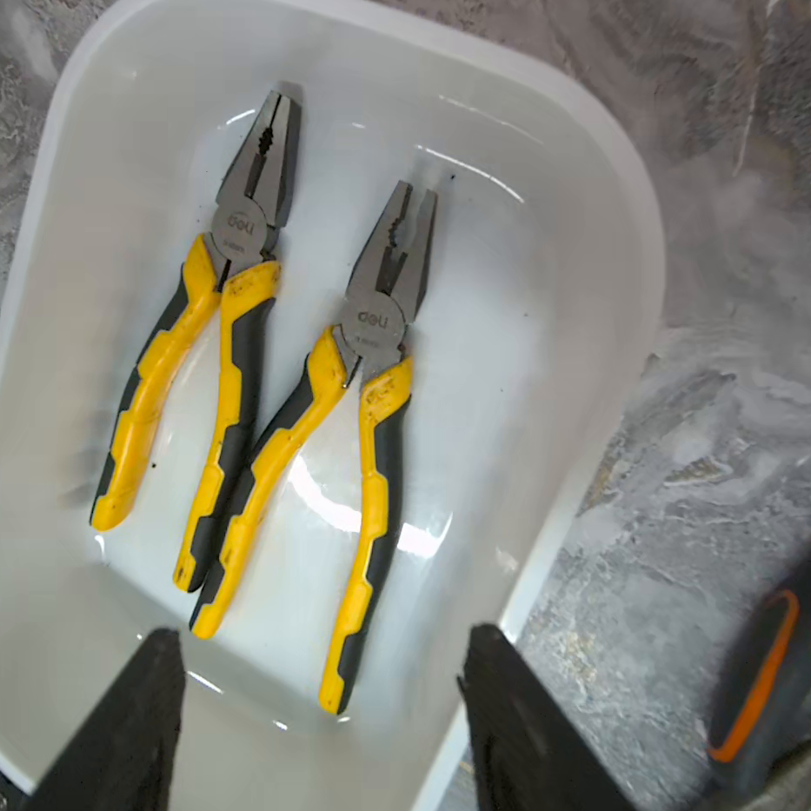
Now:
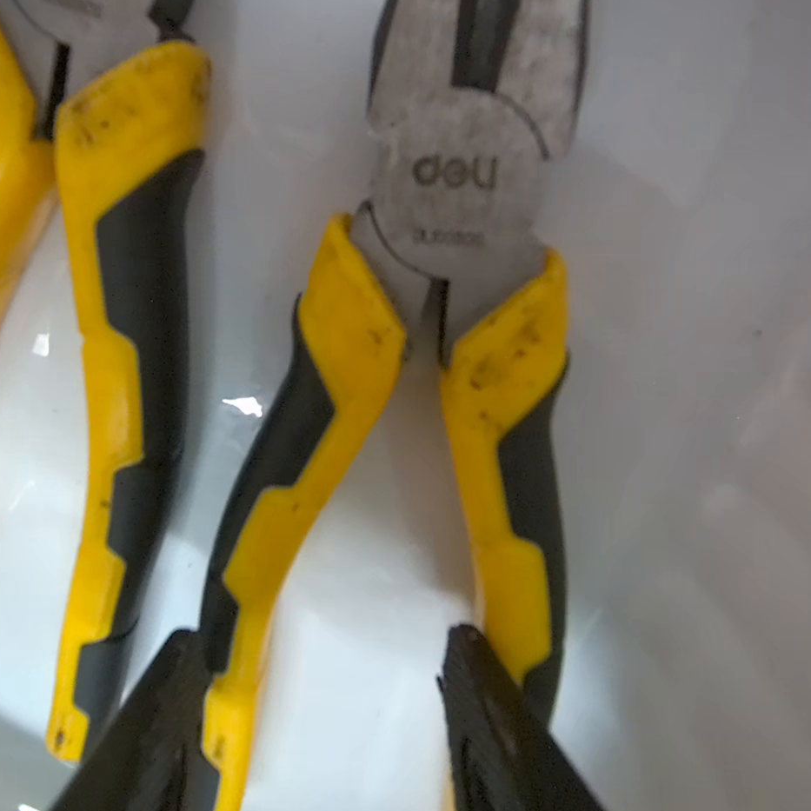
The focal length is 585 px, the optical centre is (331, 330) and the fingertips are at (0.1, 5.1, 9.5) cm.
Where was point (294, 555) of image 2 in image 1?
[286, 463]
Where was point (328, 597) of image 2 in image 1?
[299, 509]
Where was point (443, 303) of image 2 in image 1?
[360, 367]
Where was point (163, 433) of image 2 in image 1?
[249, 413]
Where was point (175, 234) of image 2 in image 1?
[261, 330]
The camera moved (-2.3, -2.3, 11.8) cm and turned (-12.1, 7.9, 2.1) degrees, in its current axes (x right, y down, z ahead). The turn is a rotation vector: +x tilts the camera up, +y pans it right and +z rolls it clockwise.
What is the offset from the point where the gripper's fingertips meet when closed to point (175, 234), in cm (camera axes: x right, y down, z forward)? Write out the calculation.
Same point in image 1: (261, 330)
Lens distortion: small, but non-square pixels can throw off triangulation
Depth by eye ≈ 7.9 cm
Right of the camera = (x − centre x) × depth ÷ focal length = (175 − 331) × 7.9 ÷ 585 = -2.1 cm
Down from the camera = (y − centre y) × depth ÷ focal length = (234 − 330) × 7.9 ÷ 585 = -1.3 cm
From the fingertips = (right, down, depth) − fingertips = (-2.1, -1.3, 7.9) − (0.1, 5.1, 9.5) = (-2.2, -6.4, -1.6) cm
Is that point where the fingertips would close? no
